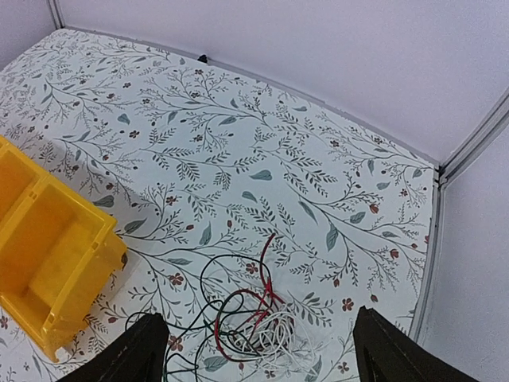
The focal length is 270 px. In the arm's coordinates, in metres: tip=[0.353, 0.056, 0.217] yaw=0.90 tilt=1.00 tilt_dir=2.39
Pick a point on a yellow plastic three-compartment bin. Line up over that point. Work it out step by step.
Yellow plastic three-compartment bin: at (60, 248)
Where the gripper would land: (236, 336)
Gap right in the image ≈ -0.235 m
Gap up in the image ≈ 0.084 m
Image right, in the arm's axes = (cos(yaw), sin(yaw)) = (cos(0.90), sin(0.90)) = (0.622, 0.783)
Image up, in the arm's axes = (-sin(yaw), cos(yaw)) = (-0.783, 0.622)
Move = gap right × image right + gap up × image up = -0.235 × (0.622, 0.783) + 0.084 × (-0.783, 0.622) = (-0.212, -0.132) m
New position = tip + move = (0.353, 0.056) + (-0.212, -0.132) = (0.141, -0.076) m
Length of the move = √((-0.212)² + (-0.132)²) = 0.250 m
Already lined up (within 0.02 m)? 0.250 ≥ 0.02, so no
